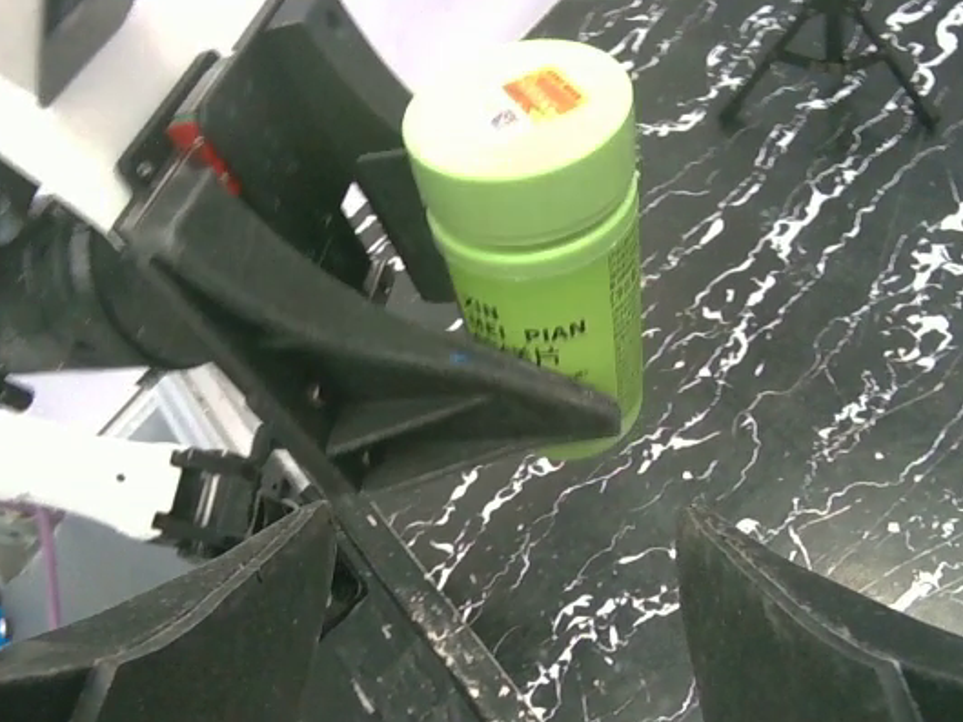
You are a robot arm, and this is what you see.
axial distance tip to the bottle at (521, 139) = 5 cm
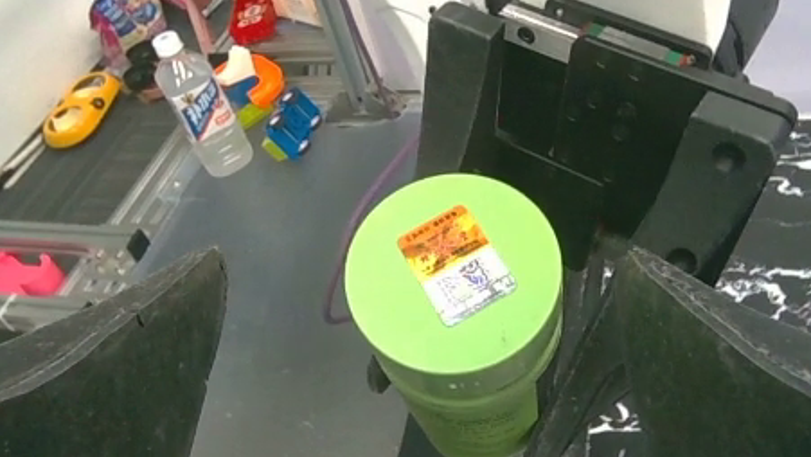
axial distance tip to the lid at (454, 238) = 1 cm
